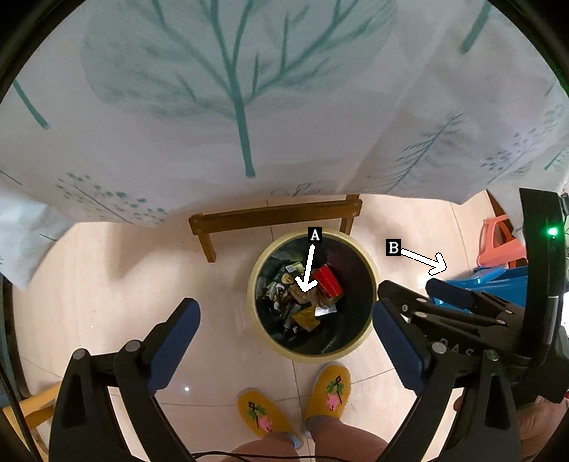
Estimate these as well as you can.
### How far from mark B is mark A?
566 mm

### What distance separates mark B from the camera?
658 mm

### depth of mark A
526 mm

